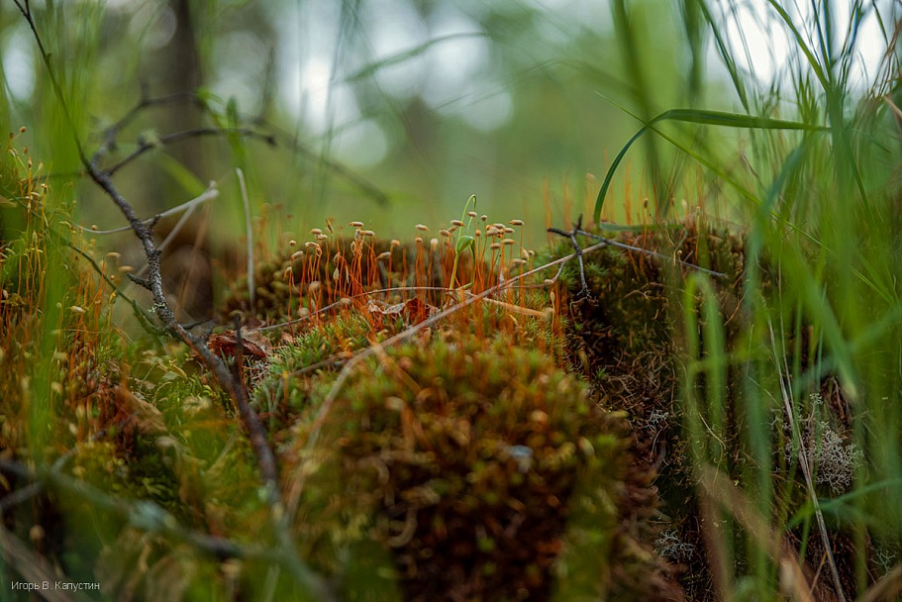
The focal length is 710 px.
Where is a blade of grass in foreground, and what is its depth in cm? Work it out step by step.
Pixel: (701, 121)
Endpoints: (608, 170), (824, 127)
Size in the image = sqrt((824 - 608)**2 + (170 - 127)**2) = 220 px
True size ~ 8.5 cm
Depth = focal length * true size / size in the image = 710 * 8.5 / 220 = 27.4 cm
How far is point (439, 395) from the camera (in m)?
0.24
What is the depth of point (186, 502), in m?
0.25
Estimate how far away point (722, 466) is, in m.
0.31
